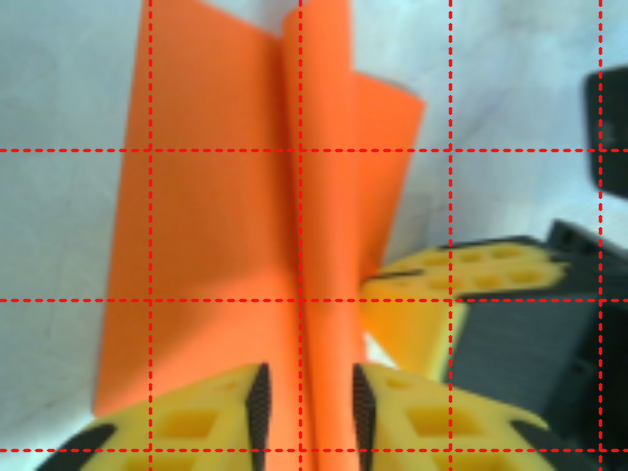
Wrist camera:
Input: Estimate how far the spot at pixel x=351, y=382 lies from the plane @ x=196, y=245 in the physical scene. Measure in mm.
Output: 67 mm
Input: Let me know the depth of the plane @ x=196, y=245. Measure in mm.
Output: 96 mm
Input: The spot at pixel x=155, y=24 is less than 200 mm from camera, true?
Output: yes
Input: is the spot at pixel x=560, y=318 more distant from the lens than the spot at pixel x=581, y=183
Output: no
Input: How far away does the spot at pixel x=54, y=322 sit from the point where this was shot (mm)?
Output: 80 mm
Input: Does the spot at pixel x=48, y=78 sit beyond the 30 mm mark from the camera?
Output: yes
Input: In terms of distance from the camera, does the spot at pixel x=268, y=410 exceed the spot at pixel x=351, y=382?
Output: no
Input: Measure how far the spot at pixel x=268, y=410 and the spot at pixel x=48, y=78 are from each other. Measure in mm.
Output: 80 mm
